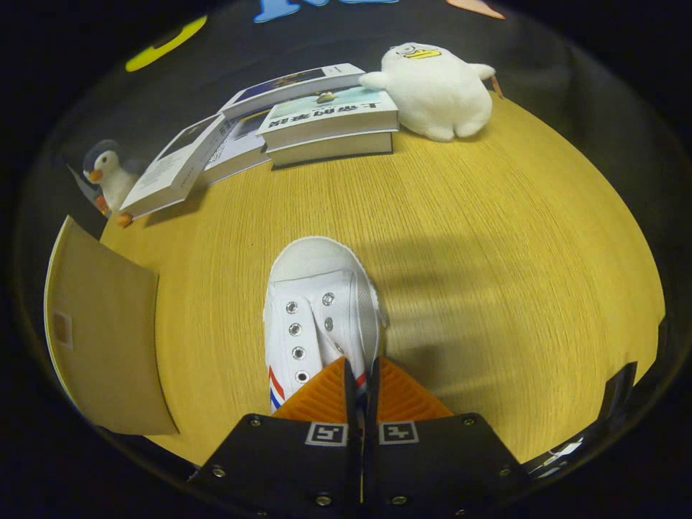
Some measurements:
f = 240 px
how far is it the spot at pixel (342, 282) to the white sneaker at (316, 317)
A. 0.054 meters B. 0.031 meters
B
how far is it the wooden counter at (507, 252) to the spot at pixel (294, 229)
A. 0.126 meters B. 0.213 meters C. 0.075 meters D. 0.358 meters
B
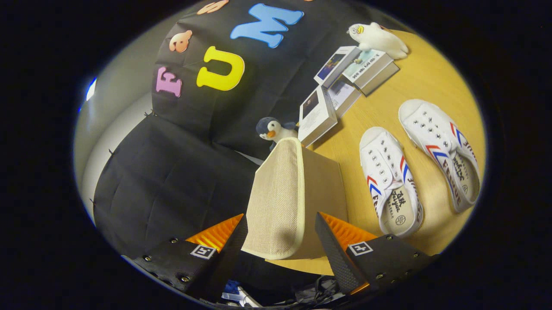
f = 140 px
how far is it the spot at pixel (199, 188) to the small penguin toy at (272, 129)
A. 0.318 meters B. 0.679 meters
B
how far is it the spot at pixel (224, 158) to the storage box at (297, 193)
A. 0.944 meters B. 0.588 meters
A
